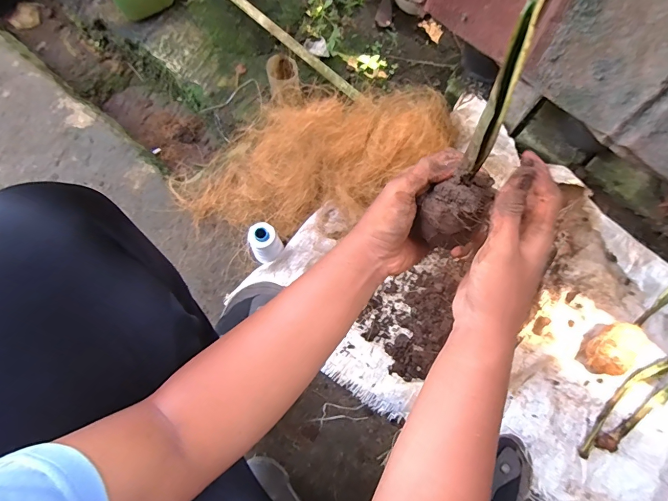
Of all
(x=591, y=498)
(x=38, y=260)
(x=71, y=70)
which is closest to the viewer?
(x=38, y=260)

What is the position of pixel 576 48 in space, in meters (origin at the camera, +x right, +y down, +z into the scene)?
(0.343, -0.285, 0.548)

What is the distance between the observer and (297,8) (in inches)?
37.12

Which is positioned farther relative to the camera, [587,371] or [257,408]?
[587,371]

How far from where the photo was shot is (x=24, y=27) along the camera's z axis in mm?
1105

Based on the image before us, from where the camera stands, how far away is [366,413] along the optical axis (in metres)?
0.695

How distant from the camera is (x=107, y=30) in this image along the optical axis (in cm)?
101.4

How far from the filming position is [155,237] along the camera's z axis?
820mm

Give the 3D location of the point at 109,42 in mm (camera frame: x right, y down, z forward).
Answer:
(-572, -531, 1034)

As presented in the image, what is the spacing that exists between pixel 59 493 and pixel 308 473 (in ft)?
1.678

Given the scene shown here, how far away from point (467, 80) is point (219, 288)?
68.6cm

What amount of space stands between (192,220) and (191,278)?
119mm

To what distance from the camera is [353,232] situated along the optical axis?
0.375 metres

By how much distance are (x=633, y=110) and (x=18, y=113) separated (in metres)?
1.187

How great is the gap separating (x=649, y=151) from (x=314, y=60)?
2.120 ft

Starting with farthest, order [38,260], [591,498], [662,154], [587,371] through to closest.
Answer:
[587,371], [591,498], [662,154], [38,260]

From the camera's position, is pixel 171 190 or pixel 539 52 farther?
pixel 171 190

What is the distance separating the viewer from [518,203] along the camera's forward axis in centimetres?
29.5

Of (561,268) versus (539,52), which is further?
(561,268)

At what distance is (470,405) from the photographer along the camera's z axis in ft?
0.989

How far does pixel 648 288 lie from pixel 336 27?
2.843 feet

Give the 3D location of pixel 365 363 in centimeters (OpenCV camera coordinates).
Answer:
(5.9, 21.2, 72.6)

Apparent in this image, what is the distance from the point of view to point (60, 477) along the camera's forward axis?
0.843ft
